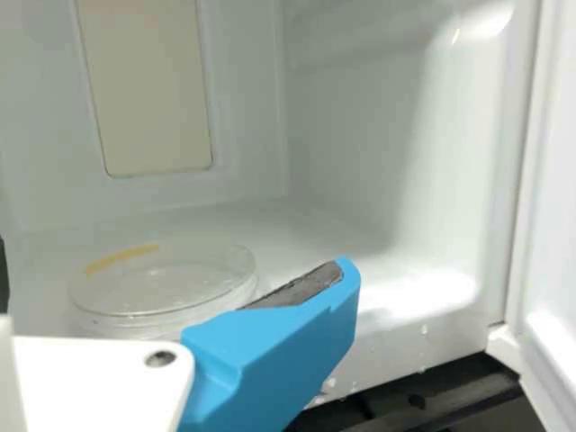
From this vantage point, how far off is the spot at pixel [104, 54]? 34.0 cm from the camera.
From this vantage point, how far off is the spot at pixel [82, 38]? 33.1 cm from the camera.
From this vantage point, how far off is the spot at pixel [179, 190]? 39.0 cm from the camera.
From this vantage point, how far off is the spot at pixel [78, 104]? 34.2 cm from the camera.
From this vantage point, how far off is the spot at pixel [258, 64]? 38.6 cm from the camera.
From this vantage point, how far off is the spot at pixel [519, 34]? 17.8 cm from the camera.
